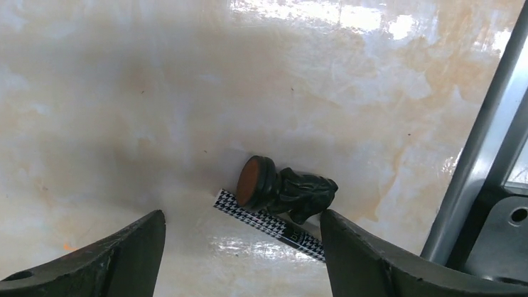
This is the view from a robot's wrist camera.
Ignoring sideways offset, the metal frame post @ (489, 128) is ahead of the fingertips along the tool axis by 2 cm.
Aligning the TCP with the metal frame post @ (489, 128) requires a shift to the right.
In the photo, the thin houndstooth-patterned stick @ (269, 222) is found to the right of the gripper.
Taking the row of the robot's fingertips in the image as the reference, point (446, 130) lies above it.
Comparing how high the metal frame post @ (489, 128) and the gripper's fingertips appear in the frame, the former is higher.
